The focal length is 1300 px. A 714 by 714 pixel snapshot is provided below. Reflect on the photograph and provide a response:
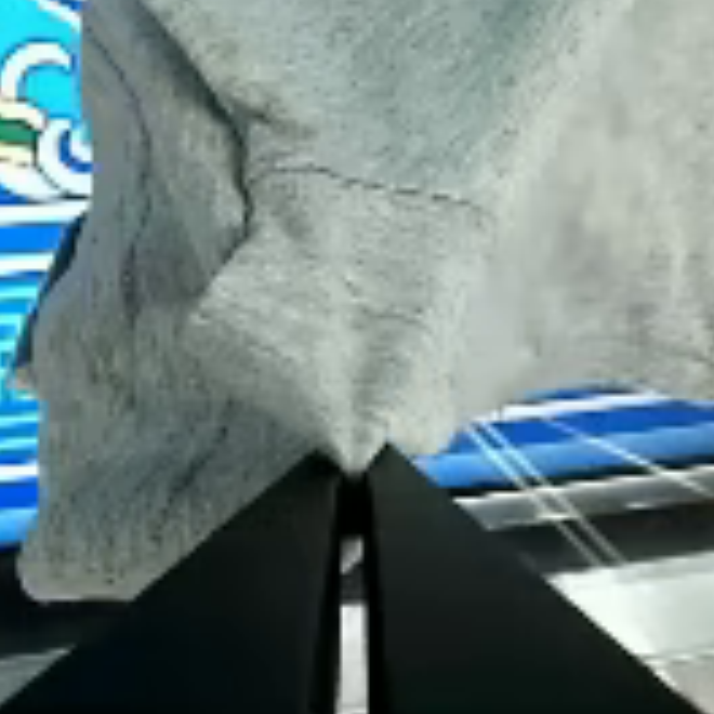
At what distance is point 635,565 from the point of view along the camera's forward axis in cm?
44.8

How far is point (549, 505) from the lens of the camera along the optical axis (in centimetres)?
44.1

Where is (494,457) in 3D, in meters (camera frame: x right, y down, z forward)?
(0.046, 0.033, 0.433)

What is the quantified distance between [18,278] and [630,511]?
21.9 centimetres

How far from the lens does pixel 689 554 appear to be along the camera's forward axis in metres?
0.457

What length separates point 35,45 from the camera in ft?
1.155

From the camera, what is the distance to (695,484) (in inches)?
17.87

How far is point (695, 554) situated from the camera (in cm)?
45.7

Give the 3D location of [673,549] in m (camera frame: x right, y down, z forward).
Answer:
(0.110, 0.067, 0.456)

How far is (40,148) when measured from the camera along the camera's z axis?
36.1 cm

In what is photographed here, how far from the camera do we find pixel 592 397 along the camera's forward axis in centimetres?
43.7

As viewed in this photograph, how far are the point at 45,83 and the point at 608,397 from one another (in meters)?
0.210

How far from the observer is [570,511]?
0.443 m

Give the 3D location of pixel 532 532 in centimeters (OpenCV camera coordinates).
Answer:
(5.9, 5.9, 44.2)
